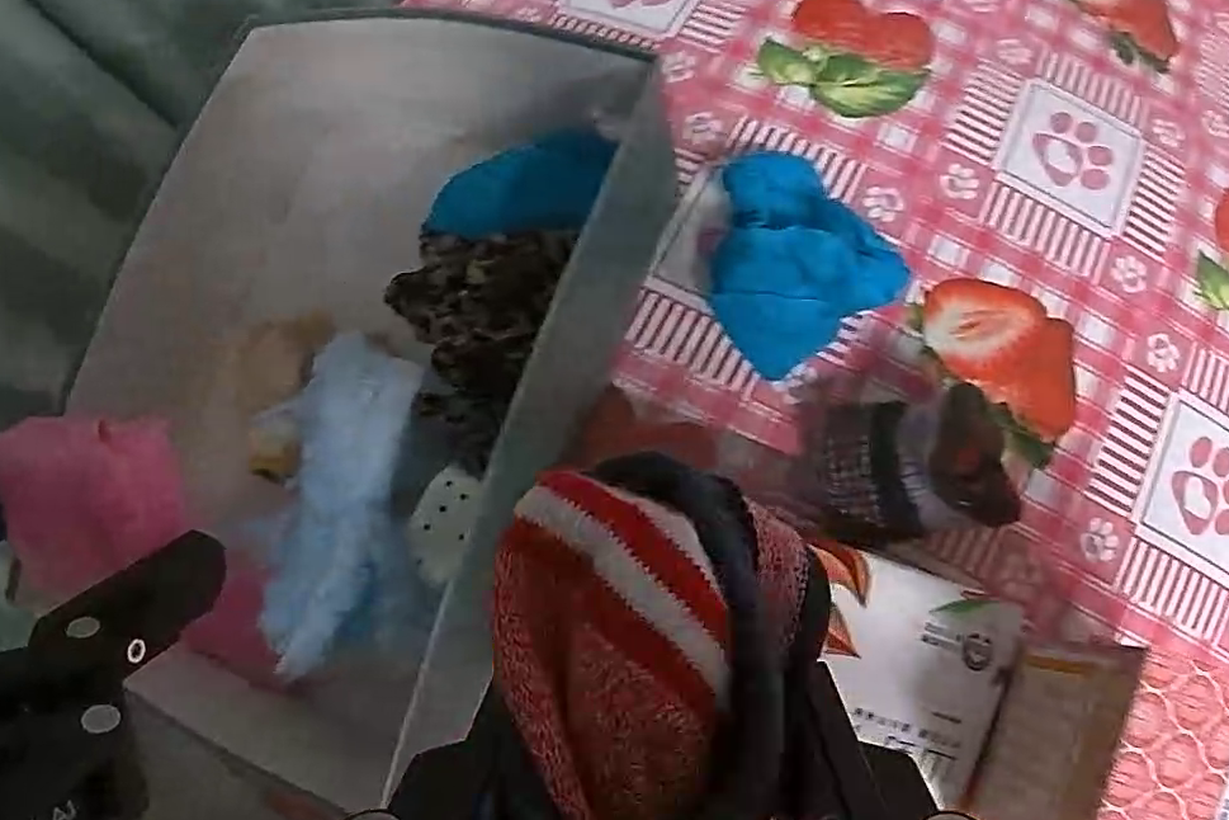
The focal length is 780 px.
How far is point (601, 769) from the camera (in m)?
0.093
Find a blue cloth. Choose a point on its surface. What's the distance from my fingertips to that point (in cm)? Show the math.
Where the fingertips would meet: at (669, 692), depth ≈ 12.9 cm
Blue cloth: at (798, 259), depth ≈ 28.1 cm
Ahead = object depth - fingertip depth = 28.1 - 12.9 = 15.2 cm
Right of the fingertips ≈ 4.9 cm
Down from the fingertips ≈ -11.8 cm
Straight-line distance = √(ahead² + right² + down²) = √(15.2² + 4.9² + (-11.8)²) = 19.9 cm
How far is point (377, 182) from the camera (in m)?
0.348
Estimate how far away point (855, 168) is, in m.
0.337
